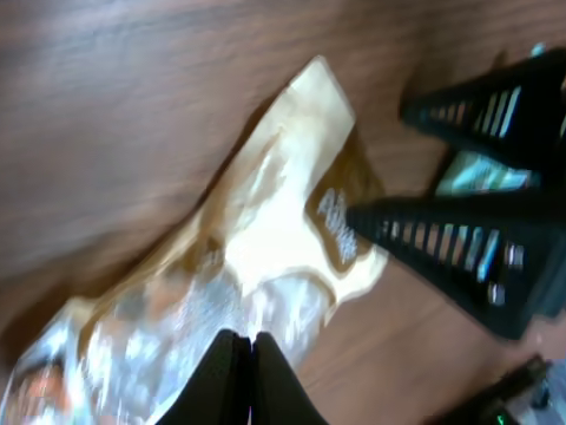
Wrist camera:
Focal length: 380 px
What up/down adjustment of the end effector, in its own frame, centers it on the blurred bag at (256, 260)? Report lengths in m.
Down: 0.046m
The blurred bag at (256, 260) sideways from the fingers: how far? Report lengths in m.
Right: 0.007m
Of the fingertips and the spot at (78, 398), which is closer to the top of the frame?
The fingertips
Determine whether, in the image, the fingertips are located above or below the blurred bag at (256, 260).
Below
